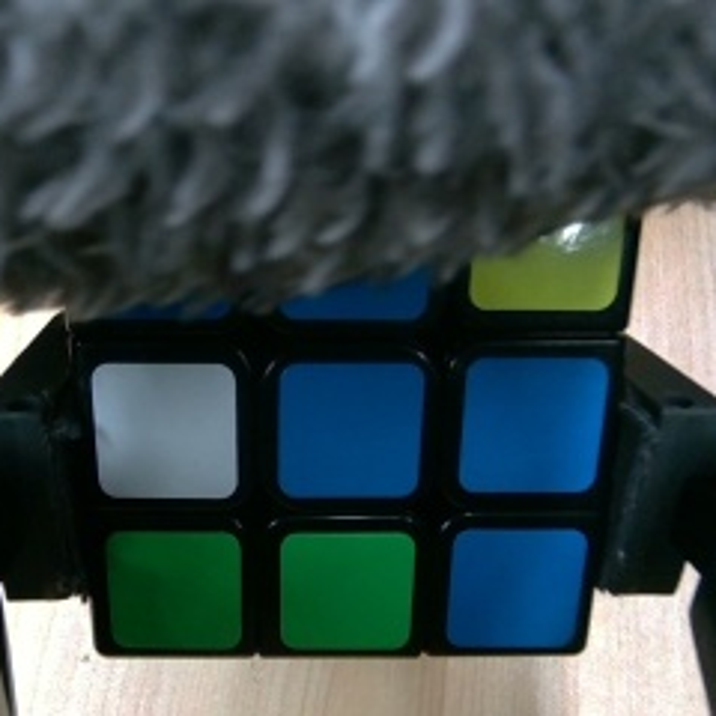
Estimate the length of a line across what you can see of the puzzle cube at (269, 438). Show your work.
Actual size ≈ 6.3 cm
Opposite edges: (82, 438), (613, 438)
Size in the image = 613 - 82 = 531 px
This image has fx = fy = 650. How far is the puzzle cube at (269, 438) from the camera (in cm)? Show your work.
Distance = focal length * actual size / size in the image = 650 * 6.3 / 531 = 7.7 cm
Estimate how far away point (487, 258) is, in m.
0.067
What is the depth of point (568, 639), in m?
0.083
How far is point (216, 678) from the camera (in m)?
0.153
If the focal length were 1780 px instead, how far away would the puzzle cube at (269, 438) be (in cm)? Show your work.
Distance = focal length * actual size / size in the image = 1780 * 6.3 / 531 = 21.1 cm
